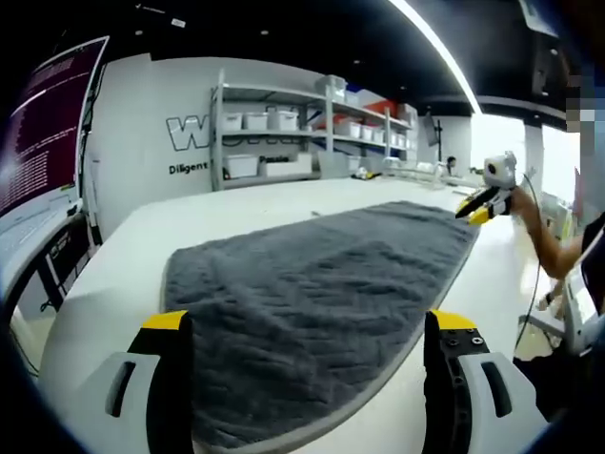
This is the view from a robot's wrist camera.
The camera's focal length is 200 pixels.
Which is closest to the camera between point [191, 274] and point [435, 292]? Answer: Of point [435, 292] and point [191, 274], the one nearer the lens is point [435, 292].
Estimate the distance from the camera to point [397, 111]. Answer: The distance from the camera to point [397, 111] comes out to 4.22m.
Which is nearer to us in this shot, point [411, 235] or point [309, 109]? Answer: In this photo, of point [411, 235] and point [309, 109], the one closer to the camera is point [411, 235].
